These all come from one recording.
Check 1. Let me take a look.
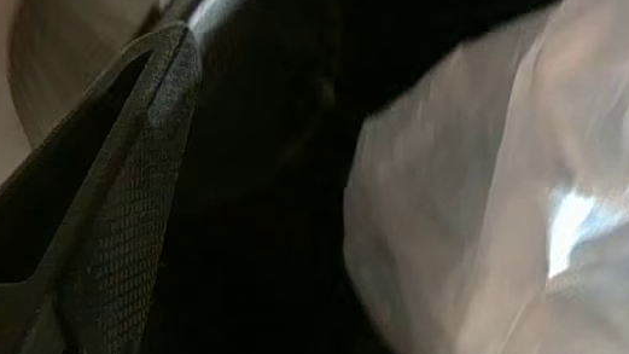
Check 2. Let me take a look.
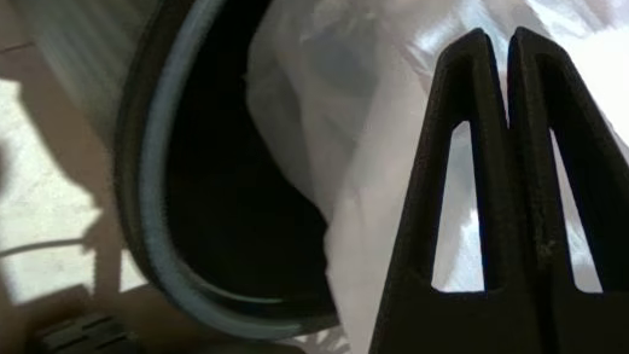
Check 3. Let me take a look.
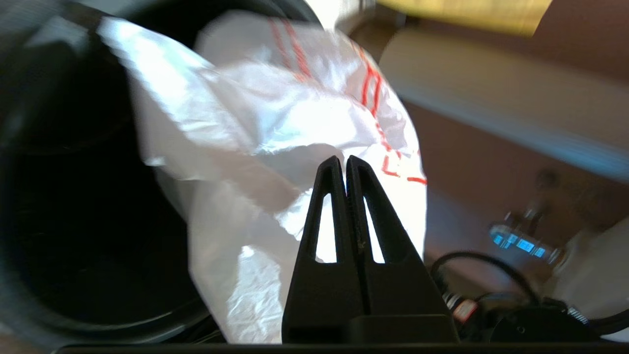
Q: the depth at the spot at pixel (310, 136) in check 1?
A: Roughly 50.9 cm.
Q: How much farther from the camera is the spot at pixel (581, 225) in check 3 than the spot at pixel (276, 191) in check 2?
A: 36.1 cm.
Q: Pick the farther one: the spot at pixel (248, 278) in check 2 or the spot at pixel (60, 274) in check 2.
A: The spot at pixel (60, 274) in check 2.
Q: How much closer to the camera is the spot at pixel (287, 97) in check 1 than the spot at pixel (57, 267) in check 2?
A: 15.6 cm.
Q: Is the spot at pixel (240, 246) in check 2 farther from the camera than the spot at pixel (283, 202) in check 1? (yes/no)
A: No.
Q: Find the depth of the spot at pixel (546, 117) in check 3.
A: Roughly 59.5 cm.
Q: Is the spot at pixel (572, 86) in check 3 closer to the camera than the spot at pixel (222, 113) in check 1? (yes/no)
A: No.
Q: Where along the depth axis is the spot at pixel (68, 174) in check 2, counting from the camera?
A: Roughly 60.7 cm.
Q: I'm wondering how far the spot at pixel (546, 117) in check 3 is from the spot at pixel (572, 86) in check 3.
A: Roughly 8.0 cm.
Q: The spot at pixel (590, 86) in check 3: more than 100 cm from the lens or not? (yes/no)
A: No.
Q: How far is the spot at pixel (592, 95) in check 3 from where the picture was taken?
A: Roughly 58.7 cm.
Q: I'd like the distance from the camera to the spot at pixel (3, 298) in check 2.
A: Roughly 63.8 cm.
